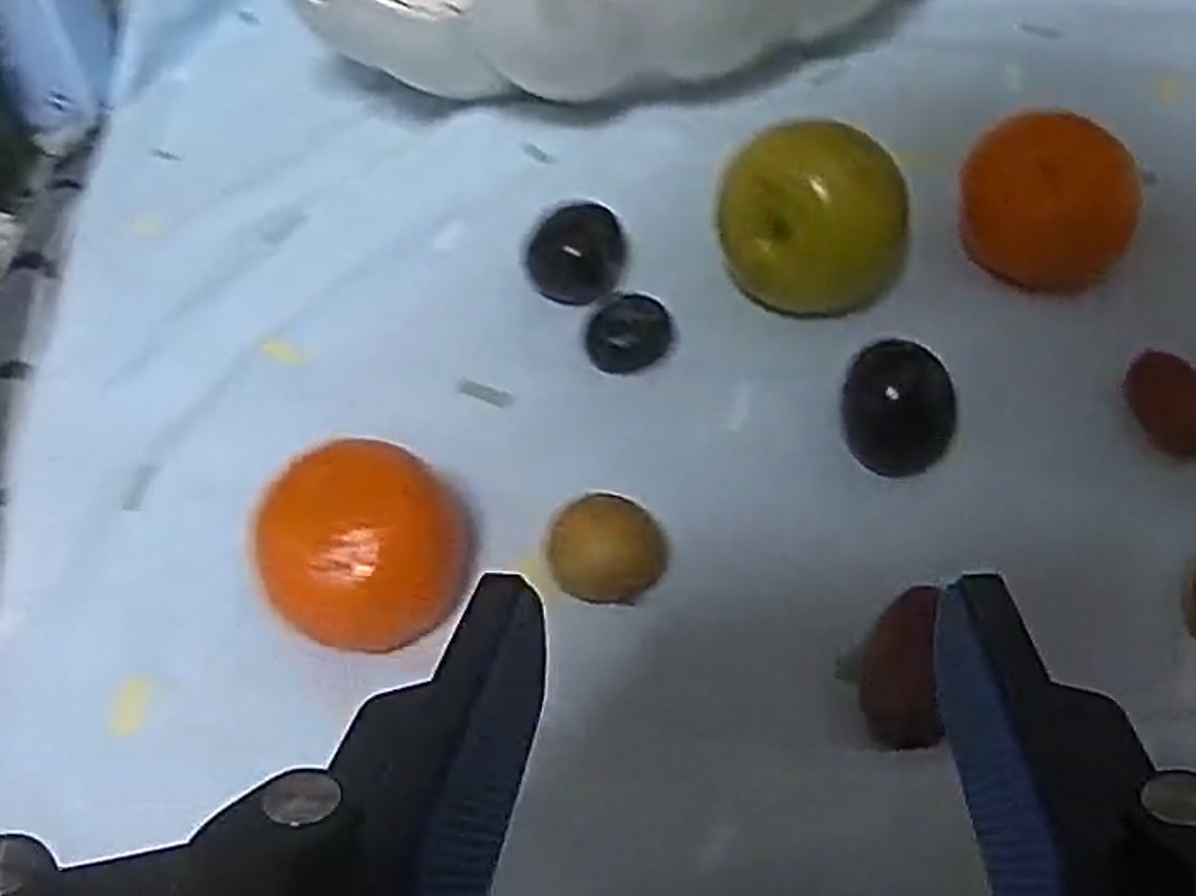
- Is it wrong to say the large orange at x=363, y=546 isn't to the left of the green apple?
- Yes.
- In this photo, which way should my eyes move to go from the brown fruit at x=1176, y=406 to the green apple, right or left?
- Left.
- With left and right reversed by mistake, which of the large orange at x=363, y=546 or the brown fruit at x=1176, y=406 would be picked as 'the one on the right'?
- The large orange.
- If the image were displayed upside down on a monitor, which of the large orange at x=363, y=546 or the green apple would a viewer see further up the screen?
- The large orange.
